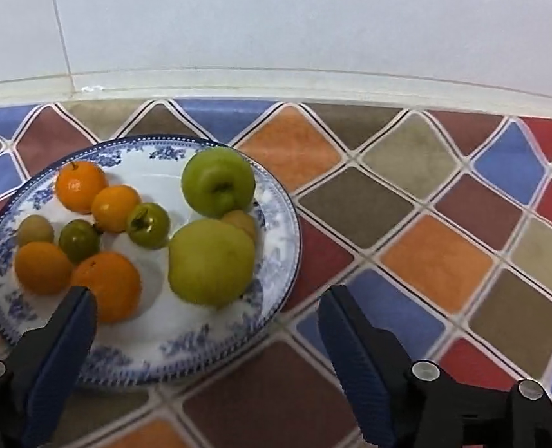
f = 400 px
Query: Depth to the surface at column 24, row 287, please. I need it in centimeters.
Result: By my estimate, the surface at column 24, row 287 is 20.5 centimeters from the camera.
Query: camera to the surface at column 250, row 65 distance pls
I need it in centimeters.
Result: In this image, the depth of the surface at column 250, row 65 is roughly 32.0 centimeters.
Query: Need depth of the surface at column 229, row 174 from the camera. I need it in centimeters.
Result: The estimated depth of the surface at column 229, row 174 from the camera is 24.9 centimeters.
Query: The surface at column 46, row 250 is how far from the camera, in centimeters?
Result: Along the camera's viewing axis, the surface at column 46, row 250 is 20.8 centimeters out.
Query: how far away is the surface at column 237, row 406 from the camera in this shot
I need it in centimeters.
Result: Along the camera's viewing axis, the surface at column 237, row 406 is 18.6 centimeters out.
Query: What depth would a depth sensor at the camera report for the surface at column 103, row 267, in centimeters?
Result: From the viewpoint of this photo, the surface at column 103, row 267 is 19.6 centimeters away.
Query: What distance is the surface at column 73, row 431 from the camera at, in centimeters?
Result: Looking through the camera, the surface at column 73, row 431 is about 16.3 centimeters away.
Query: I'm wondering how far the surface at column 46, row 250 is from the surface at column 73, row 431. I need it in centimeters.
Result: distance from the surface at column 73, row 431 to the surface at column 46, row 250 is roughly 10.9 centimeters
